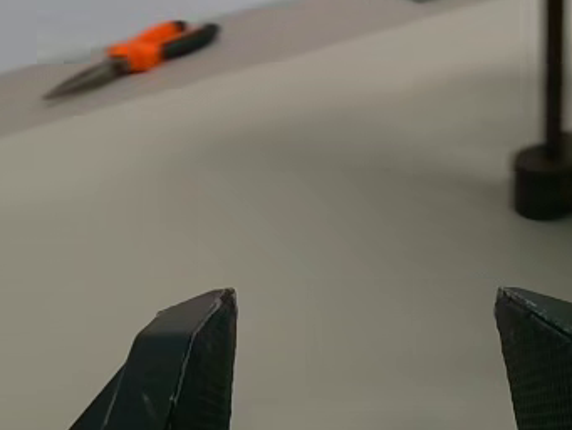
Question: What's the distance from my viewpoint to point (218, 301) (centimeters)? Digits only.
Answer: 9.2

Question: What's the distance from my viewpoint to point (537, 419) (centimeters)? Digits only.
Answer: 8.6

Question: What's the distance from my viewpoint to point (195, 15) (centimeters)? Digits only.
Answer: 60.5

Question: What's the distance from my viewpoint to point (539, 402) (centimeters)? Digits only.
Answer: 8.5

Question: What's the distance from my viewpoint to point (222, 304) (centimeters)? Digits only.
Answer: 9.2

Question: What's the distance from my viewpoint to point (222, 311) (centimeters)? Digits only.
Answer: 9.2

